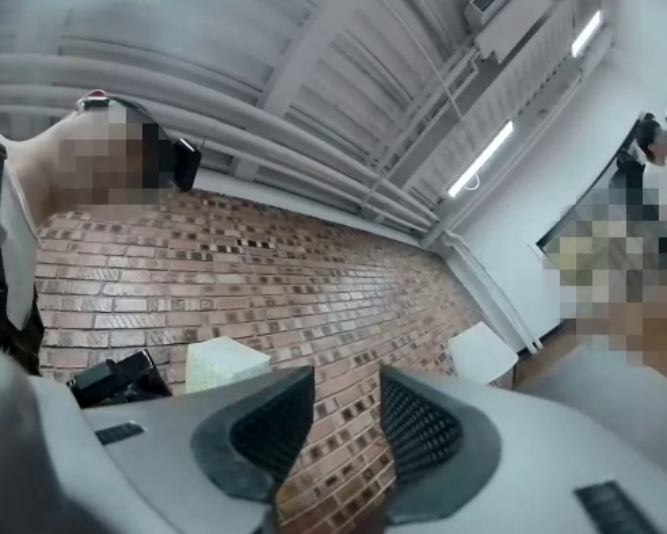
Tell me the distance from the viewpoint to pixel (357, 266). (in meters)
I'd say 1.484 m.
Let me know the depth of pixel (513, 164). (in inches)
Around 87.6 in.
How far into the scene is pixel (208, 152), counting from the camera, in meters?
The camera is 1.288 m from pixel (208, 152).
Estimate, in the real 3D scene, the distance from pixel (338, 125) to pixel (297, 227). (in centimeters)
Roughly 108.2 cm.
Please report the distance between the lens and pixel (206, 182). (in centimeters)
The camera is 112.4 cm from pixel (206, 182).
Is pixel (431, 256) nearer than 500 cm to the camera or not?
Yes.
